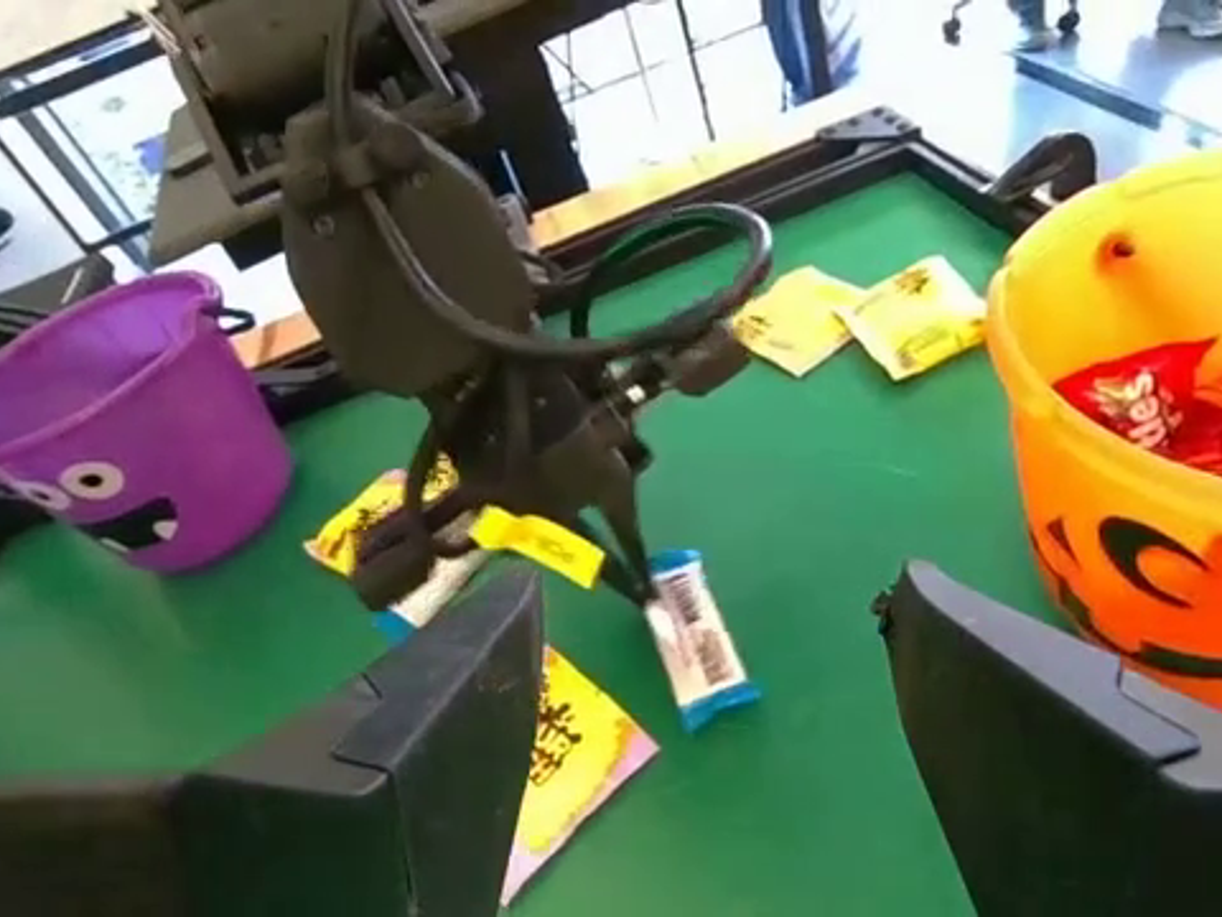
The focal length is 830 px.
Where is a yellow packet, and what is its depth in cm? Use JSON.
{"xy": [917, 319], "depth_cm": 46.4}
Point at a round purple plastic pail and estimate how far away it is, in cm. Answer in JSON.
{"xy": [108, 416], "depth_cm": 40.2}
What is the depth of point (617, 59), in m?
2.951
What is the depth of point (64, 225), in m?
2.830
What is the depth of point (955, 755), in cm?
8.5
